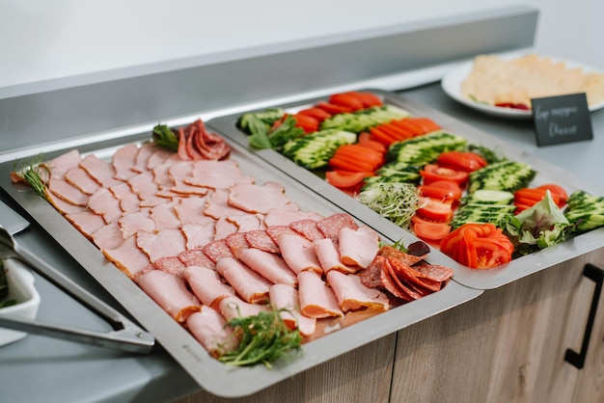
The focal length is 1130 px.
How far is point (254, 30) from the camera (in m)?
1.759
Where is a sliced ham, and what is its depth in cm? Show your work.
Location: (260, 198)
Opposite edges: (229, 195), (298, 206)
Apparent size = sqrt((298 - 229)^2 + (206 - 195)^2) = 70 px
Real size: about 9.0 cm
Distance from the camera = focal length * real size / apparent size = 1130 * 9.0 / 70 = 145.3 cm
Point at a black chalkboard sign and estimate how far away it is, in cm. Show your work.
Location: (562, 119)
Opposite edges: (533, 120), (590, 118)
Apparent size = sqrt((590 - 533)^2 + (120 - 118)^2) = 57 px
Real size: about 8.8 cm
Distance from the camera = focal length * real size / apparent size = 1130 * 8.8 / 57 = 174.5 cm
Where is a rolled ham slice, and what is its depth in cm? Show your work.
Location: (169, 293)
Opposite edges: (141, 274), (196, 311)
Apparent size = sqrt((196 - 141)^2 + (311 - 274)^2) = 66 px
Real size: about 7.4 cm
Distance from the camera = focal length * real size / apparent size = 1130 * 7.4 / 66 = 126.7 cm
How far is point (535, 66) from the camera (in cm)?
193.7
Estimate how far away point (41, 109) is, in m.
1.543
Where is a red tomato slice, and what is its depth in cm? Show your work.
Location: (461, 161)
Opposite edges: (437, 159), (486, 163)
Apparent size = sqrt((486 - 437)^2 + (163 - 159)^2) = 49 px
Real size: about 6.9 cm
Distance from the camera = focal length * real size / apparent size = 1130 * 6.9 / 49 = 159.1 cm
